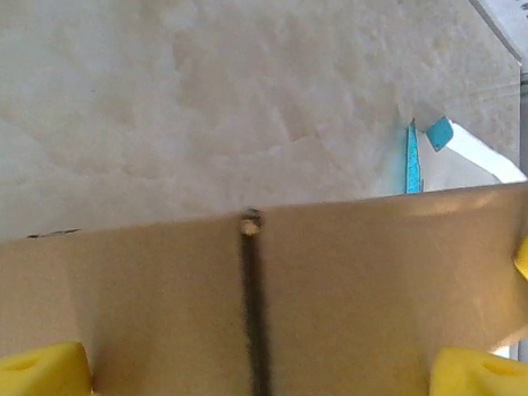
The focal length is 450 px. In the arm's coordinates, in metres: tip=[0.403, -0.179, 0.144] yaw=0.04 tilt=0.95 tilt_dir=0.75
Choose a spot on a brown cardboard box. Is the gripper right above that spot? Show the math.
Brown cardboard box: at (375, 283)
Spot straight below the gripper: (259, 367)
Error right in the picture ≈ 0.008 m
Error up in the picture ≈ 0.019 m
Picture right, in the arm's axes = (cos(yaw), sin(yaw)) = (cos(0.04), sin(0.04)) = (0.999, 0.040)
Picture up, in the arm's axes = (-sin(yaw), cos(yaw)) = (-0.040, 0.999)
Move = error right · picture right + error up · picture up = 0.008 · (0.999, 0.040) + 0.019 · (-0.040, 0.999) = (0.007, 0.019) m
Goal = tip + move = (0.403, -0.179) + (0.007, 0.019) = (0.410, -0.160) m
Length of the move = √(0.007² + 0.019²) = 0.02025 m
Lined up (within 0.02 m)? 0.02025 ≥ 0.02, so no
